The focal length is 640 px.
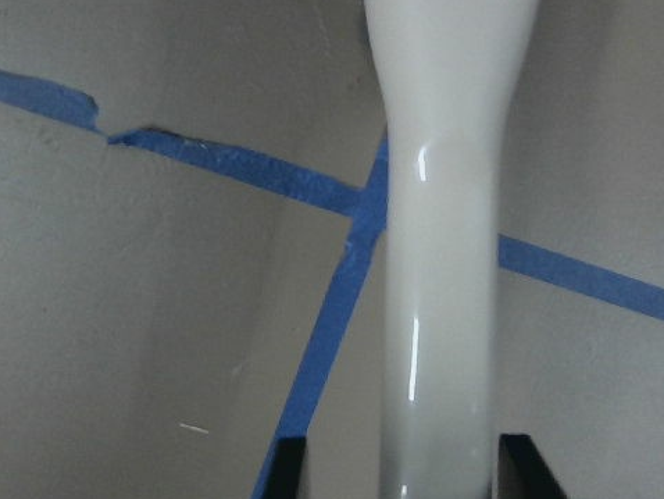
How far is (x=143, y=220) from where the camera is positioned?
0.641 feet

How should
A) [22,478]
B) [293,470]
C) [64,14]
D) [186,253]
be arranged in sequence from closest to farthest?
[293,470] < [64,14] < [186,253] < [22,478]

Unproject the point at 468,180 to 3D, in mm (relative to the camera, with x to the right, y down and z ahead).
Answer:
(31, -16, 144)

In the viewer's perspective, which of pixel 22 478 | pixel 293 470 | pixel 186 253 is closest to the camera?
pixel 293 470

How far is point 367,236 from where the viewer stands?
0.196 m

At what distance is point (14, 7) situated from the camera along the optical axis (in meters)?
0.177

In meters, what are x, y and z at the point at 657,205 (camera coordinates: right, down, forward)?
(0.100, -0.014, 0.192)

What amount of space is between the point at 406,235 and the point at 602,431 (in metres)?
0.122

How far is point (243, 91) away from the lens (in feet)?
0.601

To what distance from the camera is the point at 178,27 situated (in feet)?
0.584

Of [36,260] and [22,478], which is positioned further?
[22,478]

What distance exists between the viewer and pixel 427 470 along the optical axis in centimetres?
14.6

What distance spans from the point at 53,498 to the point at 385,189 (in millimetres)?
156

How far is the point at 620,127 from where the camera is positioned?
18.5 centimetres

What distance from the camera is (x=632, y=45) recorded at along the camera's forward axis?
17.8cm

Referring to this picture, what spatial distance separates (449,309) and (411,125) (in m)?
0.043

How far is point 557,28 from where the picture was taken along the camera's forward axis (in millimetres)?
176

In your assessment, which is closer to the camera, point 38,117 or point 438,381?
point 438,381

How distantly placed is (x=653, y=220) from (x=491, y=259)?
0.261 ft

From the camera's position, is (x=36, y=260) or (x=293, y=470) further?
(x=36, y=260)

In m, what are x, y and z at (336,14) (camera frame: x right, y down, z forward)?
(0.001, -0.065, 0.176)

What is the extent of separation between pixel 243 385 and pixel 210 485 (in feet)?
0.134

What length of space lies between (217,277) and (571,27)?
12.7cm
